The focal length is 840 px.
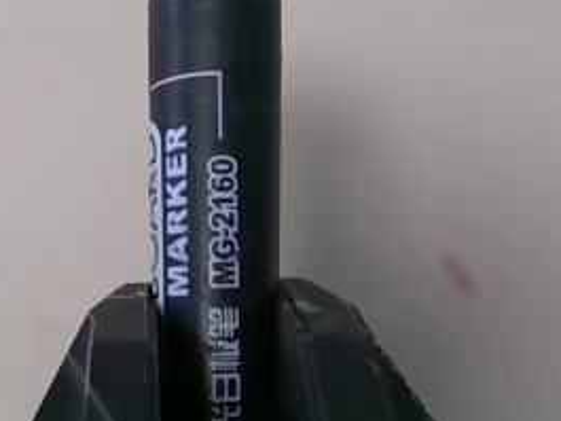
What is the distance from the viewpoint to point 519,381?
0.19 meters

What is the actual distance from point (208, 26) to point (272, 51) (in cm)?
1.0

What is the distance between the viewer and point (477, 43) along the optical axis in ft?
0.70

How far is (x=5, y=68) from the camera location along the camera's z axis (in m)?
0.19

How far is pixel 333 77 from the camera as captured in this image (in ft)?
0.67

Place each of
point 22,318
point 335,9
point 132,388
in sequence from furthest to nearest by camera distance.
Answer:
point 335,9
point 22,318
point 132,388

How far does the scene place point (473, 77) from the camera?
8.26 inches

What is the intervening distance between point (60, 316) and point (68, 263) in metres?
0.01

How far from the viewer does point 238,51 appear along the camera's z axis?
0.11m

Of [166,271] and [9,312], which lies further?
[9,312]

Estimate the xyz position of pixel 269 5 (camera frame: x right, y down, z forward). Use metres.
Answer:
(-0.002, -0.028, 0.118)

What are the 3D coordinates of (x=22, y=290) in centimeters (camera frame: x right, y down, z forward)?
(-5.7, 1.8, 18.0)

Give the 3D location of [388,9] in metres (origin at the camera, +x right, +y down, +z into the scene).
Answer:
(0.025, -0.048, 0.212)

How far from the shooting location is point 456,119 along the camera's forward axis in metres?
0.21

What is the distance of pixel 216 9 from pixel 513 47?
11.9 centimetres

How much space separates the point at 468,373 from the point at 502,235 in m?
0.03

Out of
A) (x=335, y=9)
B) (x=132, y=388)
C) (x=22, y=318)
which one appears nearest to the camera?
(x=132, y=388)

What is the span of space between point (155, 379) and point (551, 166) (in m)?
0.14

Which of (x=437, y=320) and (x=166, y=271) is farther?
(x=437, y=320)

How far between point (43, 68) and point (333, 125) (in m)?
0.07

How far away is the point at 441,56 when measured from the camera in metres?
0.21

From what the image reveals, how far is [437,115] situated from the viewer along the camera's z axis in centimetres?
20.6
